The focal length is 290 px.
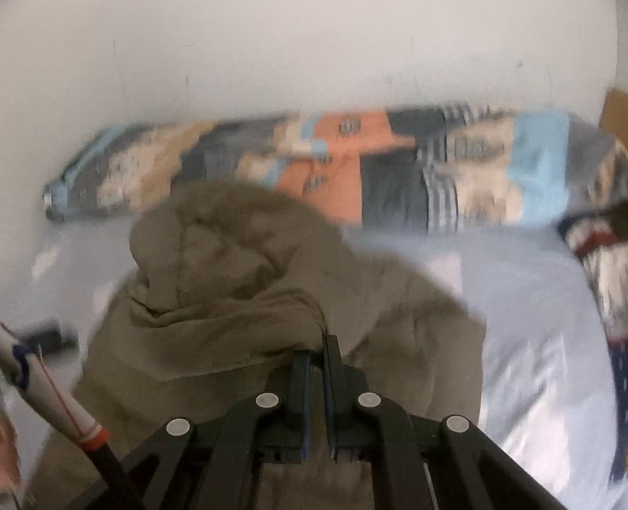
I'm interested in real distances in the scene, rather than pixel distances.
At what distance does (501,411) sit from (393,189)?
1.299ft

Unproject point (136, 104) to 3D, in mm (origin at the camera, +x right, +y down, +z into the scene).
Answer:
(-756, -659, 934)

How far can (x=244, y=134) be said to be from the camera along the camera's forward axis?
59.5 cm

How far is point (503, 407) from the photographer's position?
0.256 meters

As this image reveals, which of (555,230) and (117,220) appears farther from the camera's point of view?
(117,220)

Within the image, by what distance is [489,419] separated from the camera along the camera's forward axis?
251 millimetres

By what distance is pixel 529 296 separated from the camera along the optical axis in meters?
0.381

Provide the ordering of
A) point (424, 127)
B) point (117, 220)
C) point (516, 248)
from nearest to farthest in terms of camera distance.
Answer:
point (516, 248)
point (424, 127)
point (117, 220)

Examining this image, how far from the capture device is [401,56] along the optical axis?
2.294 feet

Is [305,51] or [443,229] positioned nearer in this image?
[443,229]

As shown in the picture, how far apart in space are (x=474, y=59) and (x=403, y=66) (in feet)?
0.780

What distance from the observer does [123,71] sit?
2.708ft

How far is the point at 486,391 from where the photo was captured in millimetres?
278

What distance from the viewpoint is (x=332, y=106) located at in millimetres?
866

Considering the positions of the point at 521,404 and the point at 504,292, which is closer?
the point at 521,404

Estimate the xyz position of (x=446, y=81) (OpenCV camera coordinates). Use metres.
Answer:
(0.413, -0.550, 0.714)

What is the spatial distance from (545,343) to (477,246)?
0.739ft

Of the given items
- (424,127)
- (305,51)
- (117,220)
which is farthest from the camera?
(305,51)

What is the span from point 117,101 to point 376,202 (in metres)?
1.163

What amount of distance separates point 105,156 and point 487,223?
104.1 centimetres

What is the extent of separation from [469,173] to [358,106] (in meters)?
0.521

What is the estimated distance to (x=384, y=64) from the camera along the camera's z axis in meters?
0.732

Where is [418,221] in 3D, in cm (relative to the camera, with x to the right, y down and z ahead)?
(18.8, -6.3, 49.5)
